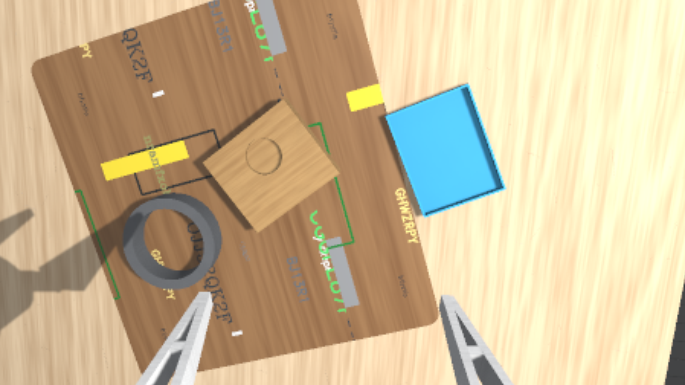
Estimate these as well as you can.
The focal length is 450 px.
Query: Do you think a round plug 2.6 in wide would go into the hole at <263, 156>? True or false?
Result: false
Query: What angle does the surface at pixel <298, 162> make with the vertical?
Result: 90°
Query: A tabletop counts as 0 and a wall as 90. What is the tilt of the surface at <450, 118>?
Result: 0°
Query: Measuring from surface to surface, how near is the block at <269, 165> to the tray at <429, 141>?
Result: 2.3 in
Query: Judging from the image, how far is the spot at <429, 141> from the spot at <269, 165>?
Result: 6.2 in
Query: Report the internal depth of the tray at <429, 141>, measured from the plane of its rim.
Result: 0.3 in
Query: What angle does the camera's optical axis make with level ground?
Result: 76°
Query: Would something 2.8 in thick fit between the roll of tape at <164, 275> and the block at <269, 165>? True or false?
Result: false
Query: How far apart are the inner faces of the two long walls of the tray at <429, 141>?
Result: 3.0 in
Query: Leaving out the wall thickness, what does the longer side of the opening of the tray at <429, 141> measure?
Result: 4.1 in
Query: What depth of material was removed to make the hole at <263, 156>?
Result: 0.2 in
